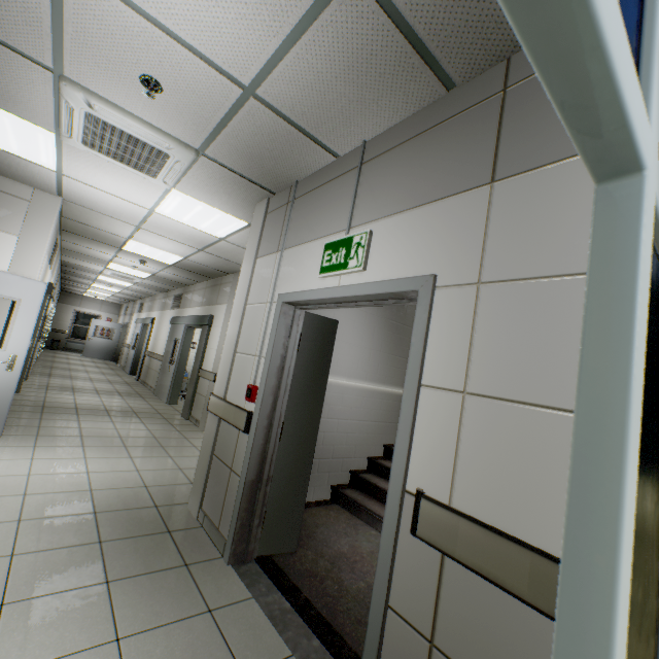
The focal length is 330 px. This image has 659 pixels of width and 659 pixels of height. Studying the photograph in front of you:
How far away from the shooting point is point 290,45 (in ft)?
5.95

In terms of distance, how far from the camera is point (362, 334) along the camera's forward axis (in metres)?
4.55

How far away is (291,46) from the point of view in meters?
1.82

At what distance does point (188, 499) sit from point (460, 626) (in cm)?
306

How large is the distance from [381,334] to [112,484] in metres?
3.68

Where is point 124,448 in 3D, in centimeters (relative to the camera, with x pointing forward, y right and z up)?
(468, -292, -169)

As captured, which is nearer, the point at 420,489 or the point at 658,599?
the point at 658,599

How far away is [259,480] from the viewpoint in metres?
2.69

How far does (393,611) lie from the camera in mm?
1467

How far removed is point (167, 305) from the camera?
36.8ft

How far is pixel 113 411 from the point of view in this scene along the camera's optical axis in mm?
6738

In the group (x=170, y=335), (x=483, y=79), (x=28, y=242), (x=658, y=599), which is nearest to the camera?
(x=658, y=599)

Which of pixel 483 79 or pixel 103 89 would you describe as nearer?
pixel 483 79

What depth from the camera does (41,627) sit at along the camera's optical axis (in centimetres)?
174

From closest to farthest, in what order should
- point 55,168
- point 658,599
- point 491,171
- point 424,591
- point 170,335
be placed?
point 658,599 → point 424,591 → point 491,171 → point 55,168 → point 170,335

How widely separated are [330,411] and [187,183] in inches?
122

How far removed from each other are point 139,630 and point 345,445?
2.86 metres

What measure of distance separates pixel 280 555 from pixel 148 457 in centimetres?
267

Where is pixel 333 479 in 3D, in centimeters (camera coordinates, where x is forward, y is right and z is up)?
(426, 5, -194)

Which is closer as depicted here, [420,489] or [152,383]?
[420,489]

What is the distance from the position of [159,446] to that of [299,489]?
3213mm

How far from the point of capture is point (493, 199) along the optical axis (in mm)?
1542

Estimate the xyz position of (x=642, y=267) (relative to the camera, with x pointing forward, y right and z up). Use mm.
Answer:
(494, 469, 93)
